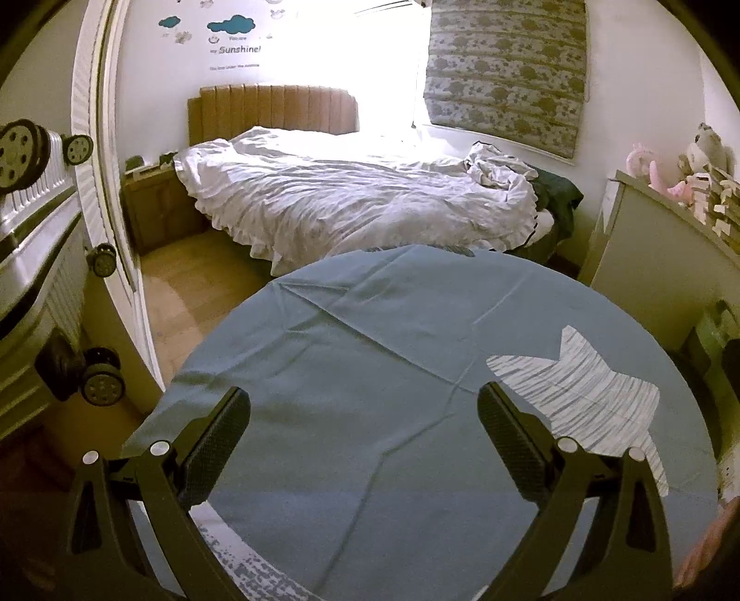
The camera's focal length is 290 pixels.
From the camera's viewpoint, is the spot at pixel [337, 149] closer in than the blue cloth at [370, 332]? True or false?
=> False.
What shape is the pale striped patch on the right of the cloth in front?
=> A star
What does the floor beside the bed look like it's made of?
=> Wood or wood-look boards
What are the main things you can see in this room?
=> Bed, nightstand, suitcase, covered round table, window blind, stuffed toys
